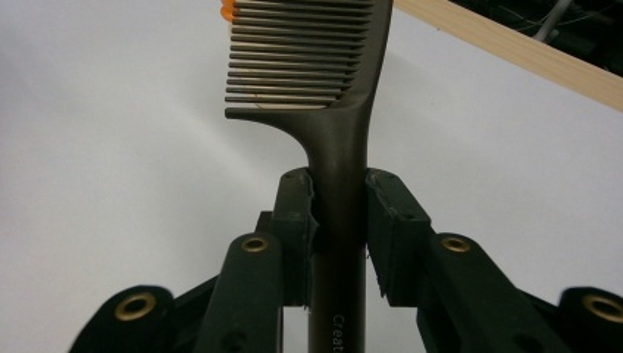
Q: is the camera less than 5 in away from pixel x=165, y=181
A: no
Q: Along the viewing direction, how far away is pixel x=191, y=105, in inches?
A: 10.2 in
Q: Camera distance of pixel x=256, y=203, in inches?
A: 8.3 in
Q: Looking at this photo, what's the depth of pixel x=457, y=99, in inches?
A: 10.5 in
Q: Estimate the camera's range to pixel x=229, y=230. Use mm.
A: 199 mm
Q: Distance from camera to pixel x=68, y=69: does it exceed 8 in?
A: yes
